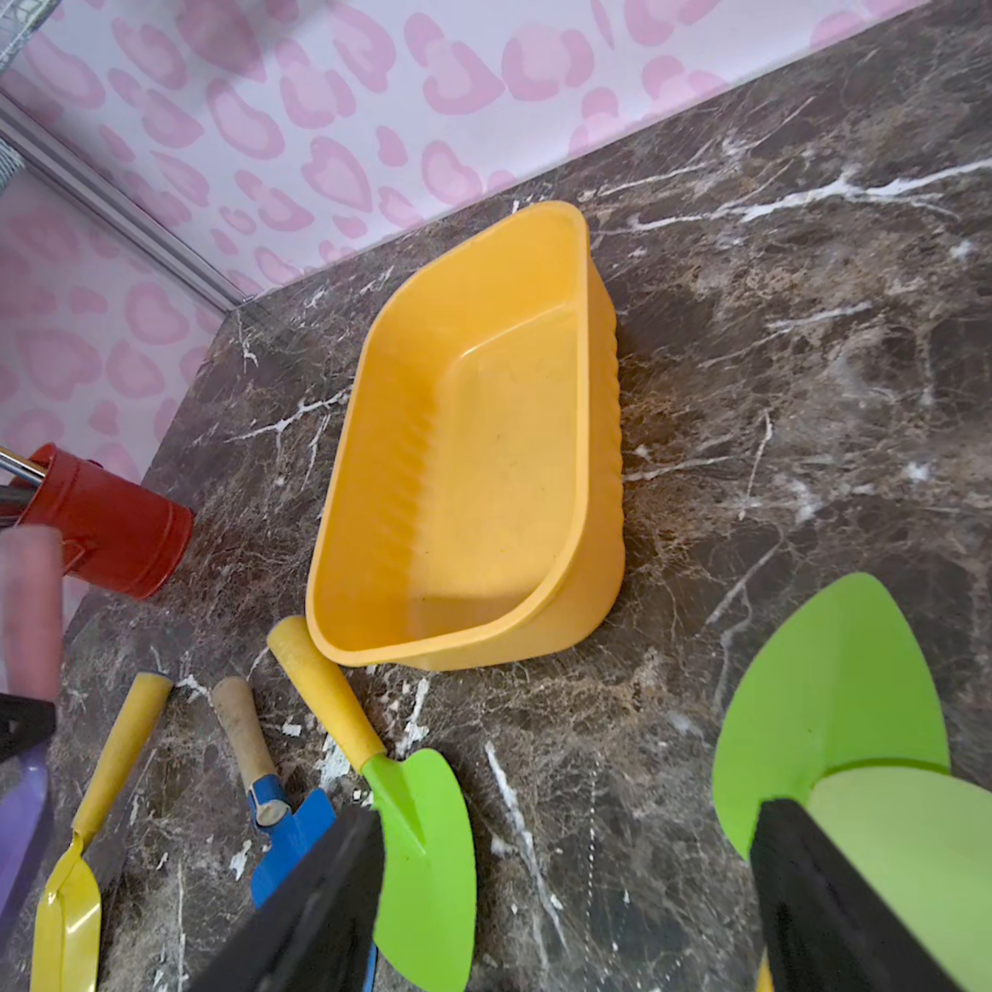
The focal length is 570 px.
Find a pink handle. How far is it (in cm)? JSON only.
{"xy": [31, 545], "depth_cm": 28.3}
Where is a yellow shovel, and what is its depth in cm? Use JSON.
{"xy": [71, 901], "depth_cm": 36.5}
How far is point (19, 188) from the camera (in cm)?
62.0
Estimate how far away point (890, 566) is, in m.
0.220
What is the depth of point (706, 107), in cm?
40.0
